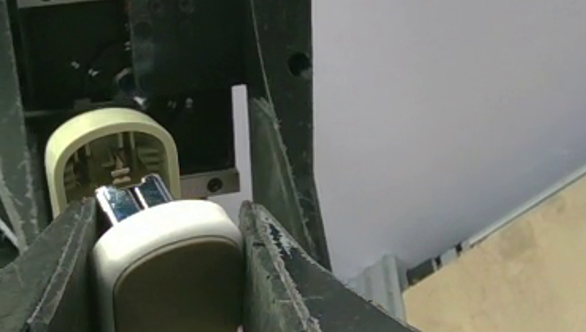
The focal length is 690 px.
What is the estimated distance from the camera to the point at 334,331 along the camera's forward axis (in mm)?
83

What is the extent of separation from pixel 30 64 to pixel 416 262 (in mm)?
758

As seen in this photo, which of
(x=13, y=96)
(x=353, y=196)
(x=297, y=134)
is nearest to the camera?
(x=13, y=96)

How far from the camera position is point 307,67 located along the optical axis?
0.224m

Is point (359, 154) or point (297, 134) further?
point (359, 154)

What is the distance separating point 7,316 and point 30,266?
0.019 metres

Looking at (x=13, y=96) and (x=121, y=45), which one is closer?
(x=13, y=96)

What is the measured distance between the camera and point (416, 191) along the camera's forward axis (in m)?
0.869

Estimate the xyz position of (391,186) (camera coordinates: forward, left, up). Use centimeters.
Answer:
(86.7, -11.4, -2.4)

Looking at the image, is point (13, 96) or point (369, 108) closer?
point (13, 96)

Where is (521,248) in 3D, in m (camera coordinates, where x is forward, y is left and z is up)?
(0.769, -0.232, -0.085)

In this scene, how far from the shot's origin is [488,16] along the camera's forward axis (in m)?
0.750

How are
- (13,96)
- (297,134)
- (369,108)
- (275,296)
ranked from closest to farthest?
(275,296) → (13,96) → (297,134) → (369,108)

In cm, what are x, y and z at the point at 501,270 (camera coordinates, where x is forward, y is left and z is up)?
(76.8, -21.1, -10.8)

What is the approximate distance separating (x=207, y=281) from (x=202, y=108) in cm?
13.6

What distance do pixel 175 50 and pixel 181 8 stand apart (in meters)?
0.014

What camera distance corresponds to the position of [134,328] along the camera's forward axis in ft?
0.405

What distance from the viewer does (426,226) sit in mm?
895

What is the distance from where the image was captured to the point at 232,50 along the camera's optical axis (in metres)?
0.238

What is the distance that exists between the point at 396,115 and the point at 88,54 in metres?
0.610

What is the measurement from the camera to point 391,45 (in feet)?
2.522

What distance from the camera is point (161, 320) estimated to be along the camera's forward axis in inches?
4.92
